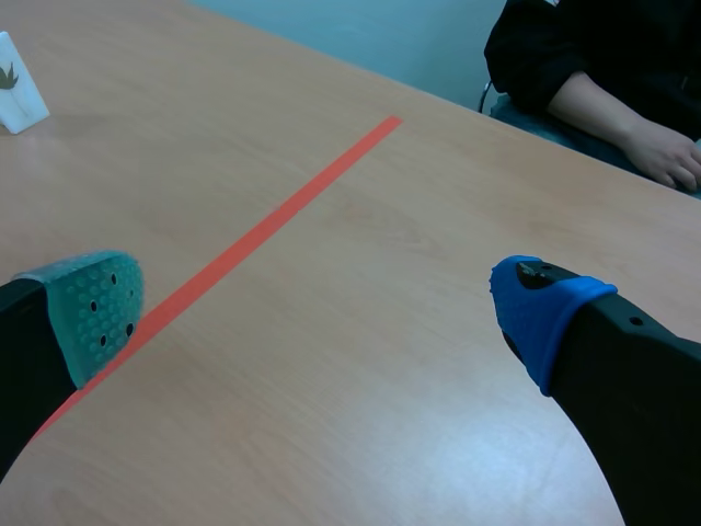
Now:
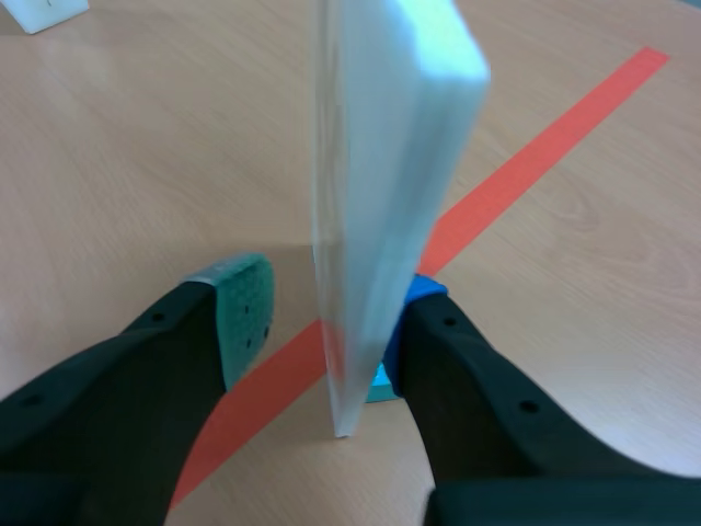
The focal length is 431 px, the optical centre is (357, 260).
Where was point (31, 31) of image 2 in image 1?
[15, 132]
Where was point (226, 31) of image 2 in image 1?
[145, 123]
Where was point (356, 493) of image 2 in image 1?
[238, 319]
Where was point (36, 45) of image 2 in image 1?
[18, 142]
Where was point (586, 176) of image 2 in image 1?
[349, 185]
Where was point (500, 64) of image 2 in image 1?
[310, 131]
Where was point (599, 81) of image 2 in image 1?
[363, 136]
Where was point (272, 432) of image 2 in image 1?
[199, 304]
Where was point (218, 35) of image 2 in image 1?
[140, 126]
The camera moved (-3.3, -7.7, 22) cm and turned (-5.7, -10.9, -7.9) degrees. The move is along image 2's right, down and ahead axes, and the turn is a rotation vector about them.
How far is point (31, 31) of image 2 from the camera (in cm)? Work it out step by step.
Match in image 1: (15, 132)
Lens distortion: small
Without the rotation = (15, 132) rotated by (5.7, 10.9, 7.9) degrees = (143, 64)
Disparity in x = 143 - 31 = 112 px
Pixels from centre = 143 - 357 = -214 px
Depth = (focal length * move right - pixels from centre * move ahead) / disparity = (431 * (-3.3) - (-214) * 22) / 112 = (-1422.3 - (-4708)) / 112 = 3285.7 / 112 = 29.3 cm
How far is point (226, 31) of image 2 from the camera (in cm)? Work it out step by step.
Match in image 1: (145, 123)
Lens distortion: small
Without the rotation = (145, 123) rotated by (5.7, 10.9, 7.9) degrees = (255, 63)
Disparity in y = 63 - 31 = 32 px
Pixels from centre = 63 - 260 = -197 px
Depth = (focal length * move down - pixels from centre * move ahead) / disparity = (431 * (-7.7) - (-197) * 22) / 32 = (-3318.7 - (-4334)) / 32 = 1015.3 / 32 = 31.7 cm
